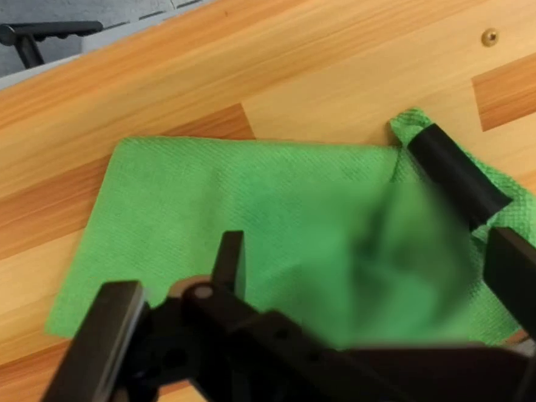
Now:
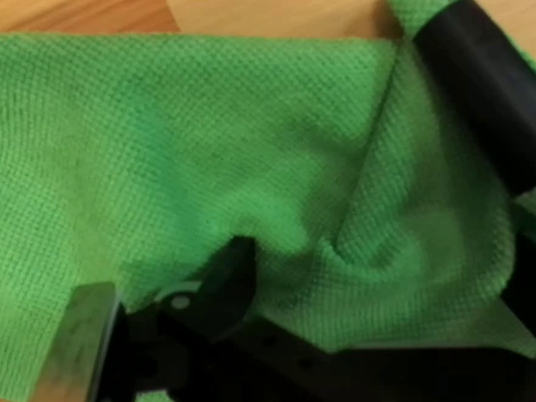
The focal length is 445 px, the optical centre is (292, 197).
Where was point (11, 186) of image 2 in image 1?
[160, 220]
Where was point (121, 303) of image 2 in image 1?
on the gripper
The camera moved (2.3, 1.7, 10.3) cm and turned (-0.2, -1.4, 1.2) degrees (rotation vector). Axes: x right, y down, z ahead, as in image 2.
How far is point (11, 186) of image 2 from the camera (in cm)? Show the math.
Match in image 1: (160, 220)
Lens distortion: small
With the camera's turn undone = (160, 220) rotated by (0.2, 1.4, -1.2) degrees = (172, 221)
Parallax in x = 172 - 11 = 161 px
Pixels from centre = 172 - 292 = -120 px
Depth = (focal length * move right - pixels from centre * move ahead) / parallax = (445 * 2.3 - (-120) * 10.3) / 161 = (1023.5 - (-1236)) / 161 = 2259.5 / 161 = 14.0 cm
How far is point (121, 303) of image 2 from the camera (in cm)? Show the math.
Match in image 1: it moves with the camera, so can't triangulate
Estimated depth ~ 10.7 cm
